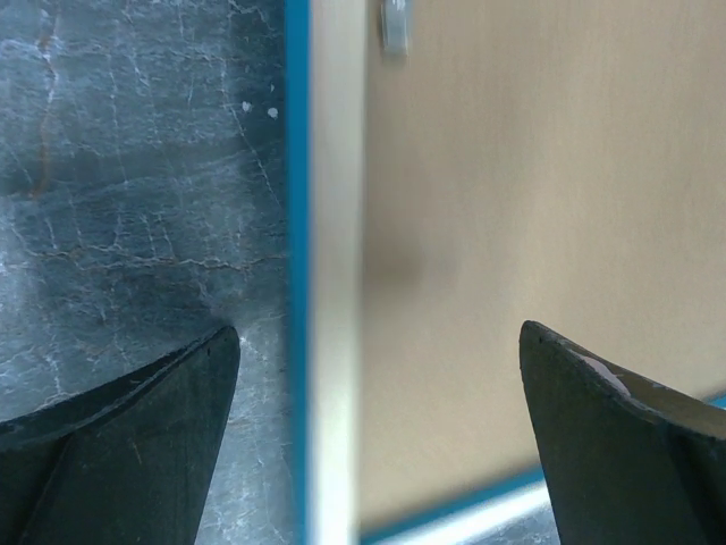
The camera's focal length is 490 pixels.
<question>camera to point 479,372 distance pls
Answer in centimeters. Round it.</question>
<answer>20</answer>
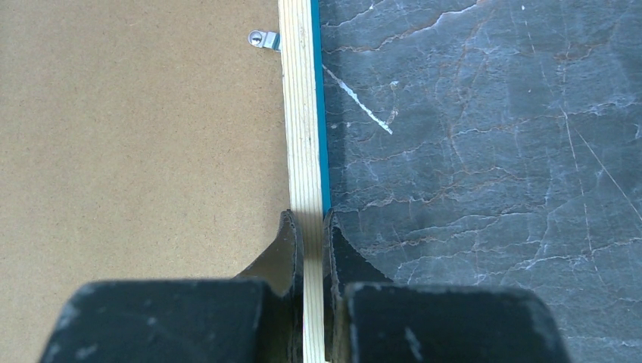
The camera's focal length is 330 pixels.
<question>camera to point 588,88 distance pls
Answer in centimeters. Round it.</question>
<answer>14</answer>
